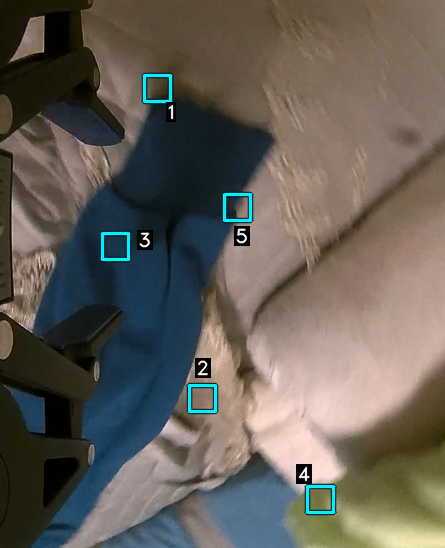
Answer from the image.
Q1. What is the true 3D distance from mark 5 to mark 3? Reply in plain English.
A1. 86 mm

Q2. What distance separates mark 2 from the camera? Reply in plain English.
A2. 331 mm or so.

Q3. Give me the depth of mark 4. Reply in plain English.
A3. That's 220 mm.

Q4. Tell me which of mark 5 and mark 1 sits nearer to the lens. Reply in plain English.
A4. Mark 1 is in front.

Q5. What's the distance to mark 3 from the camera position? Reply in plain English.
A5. Depth: 213 mm.

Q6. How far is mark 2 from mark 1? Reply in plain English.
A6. Roughly 259 mm.

